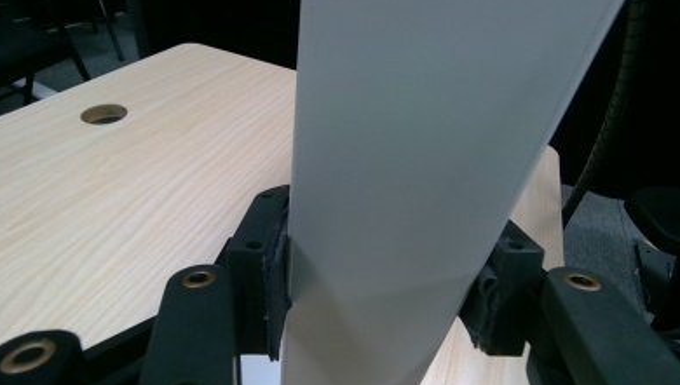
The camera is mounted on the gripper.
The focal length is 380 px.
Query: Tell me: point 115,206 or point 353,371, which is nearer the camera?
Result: point 353,371
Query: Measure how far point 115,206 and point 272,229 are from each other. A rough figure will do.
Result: 31cm
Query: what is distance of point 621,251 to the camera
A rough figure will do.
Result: 133cm
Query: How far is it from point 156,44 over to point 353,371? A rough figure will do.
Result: 168cm
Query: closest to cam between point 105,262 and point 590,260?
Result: point 105,262
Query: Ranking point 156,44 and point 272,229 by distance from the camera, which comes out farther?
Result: point 156,44
